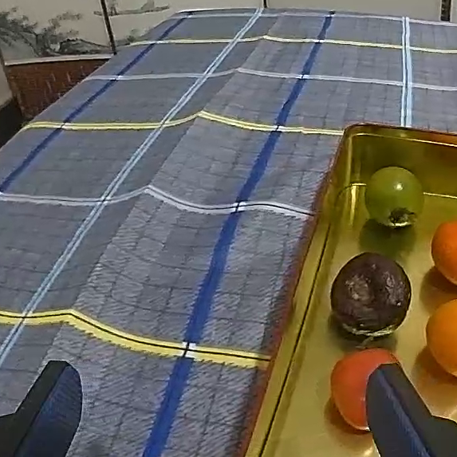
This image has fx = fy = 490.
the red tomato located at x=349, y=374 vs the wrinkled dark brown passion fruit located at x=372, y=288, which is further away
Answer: The wrinkled dark brown passion fruit
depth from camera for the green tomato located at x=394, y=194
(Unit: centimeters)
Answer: 27 centimeters
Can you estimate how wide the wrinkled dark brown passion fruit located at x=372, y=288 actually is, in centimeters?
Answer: 4 centimeters
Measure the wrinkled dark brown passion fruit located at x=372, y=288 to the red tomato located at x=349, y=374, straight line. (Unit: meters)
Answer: 0.05 meters
